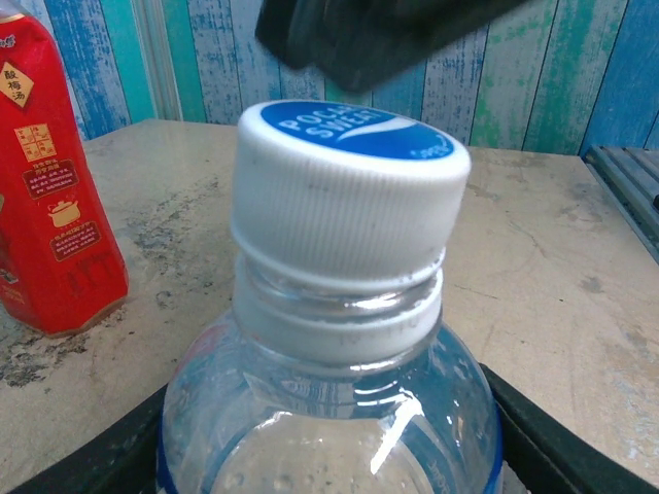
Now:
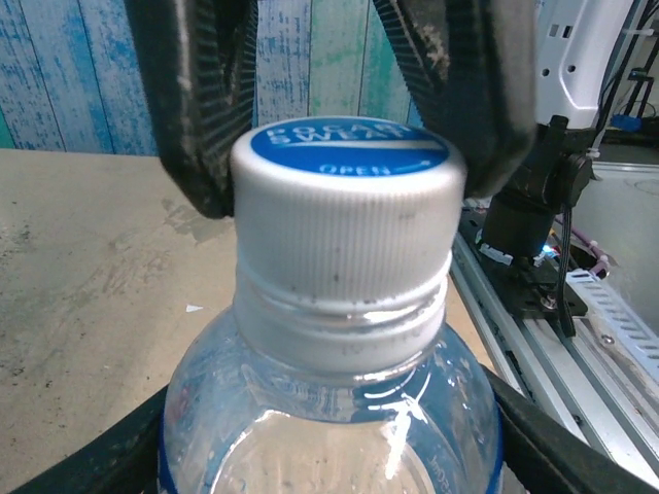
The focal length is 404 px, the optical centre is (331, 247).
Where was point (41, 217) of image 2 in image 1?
[227, 173]
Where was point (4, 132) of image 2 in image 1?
[201, 111]
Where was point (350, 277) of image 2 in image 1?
moved
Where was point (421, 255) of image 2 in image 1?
moved
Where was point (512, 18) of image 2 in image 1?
moved
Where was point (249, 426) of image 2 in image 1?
moved
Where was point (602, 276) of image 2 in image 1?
out of view
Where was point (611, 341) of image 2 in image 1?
out of view
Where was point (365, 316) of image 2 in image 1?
moved
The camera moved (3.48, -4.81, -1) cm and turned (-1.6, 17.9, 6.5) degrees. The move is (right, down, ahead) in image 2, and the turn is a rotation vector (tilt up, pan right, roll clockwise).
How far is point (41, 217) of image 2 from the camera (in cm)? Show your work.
Same point in image 1: (227, 173)
Lens distortion: small
With the camera's turn undone = (227, 173) rotated by (1.6, -17.9, -6.5) degrees = (64, 171)
Shift in y = 171 - 217 = -46 px
Pixels from centre = 171 - 247 = -76 px
Depth = (focal length × move down - pixels from centre × move ahead) / shift = (404 × (-4.81) - (-76) × (-1)) / (-46) = (-1943.24 - 76) / (-46) = -2019.24 / (-46) = 43.9 cm
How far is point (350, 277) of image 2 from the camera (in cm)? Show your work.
Same point in image 1: it moved, so can't triangulate
Estimated depth ≈ 4.4 cm
